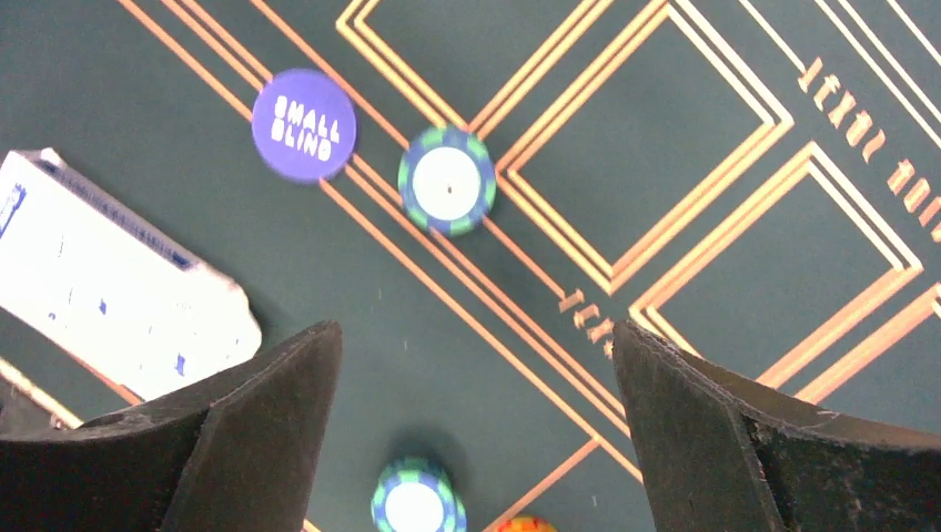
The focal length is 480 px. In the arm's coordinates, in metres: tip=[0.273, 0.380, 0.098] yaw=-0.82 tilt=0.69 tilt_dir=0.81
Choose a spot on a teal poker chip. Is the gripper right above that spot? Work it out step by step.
Teal poker chip: pixel (445, 166)
Going straight down, the gripper lands at: (483, 306)
Offset right in the picture ≈ -0.014 m
Offset up in the picture ≈ 0.063 m
Picture right, in the arm's axes = (cos(yaw), sin(yaw)) = (cos(-0.82), sin(-0.82)) = (0.682, -0.731)
Picture up, in the arm's axes = (-sin(yaw), cos(yaw)) = (0.731, 0.682)
Move = offset right × picture right + offset up × picture up = -0.014 × (0.682, -0.731) + 0.063 × (0.731, 0.682) = (0.037, 0.053) m
Goal = tip + move = (0.273, 0.380) + (0.037, 0.053) = (0.310, 0.433) m
Distance to move = √(0.037² + 0.053²) = 0.065 m
Lined up (within 0.02 m)? 0.065 ≥ 0.02, so no
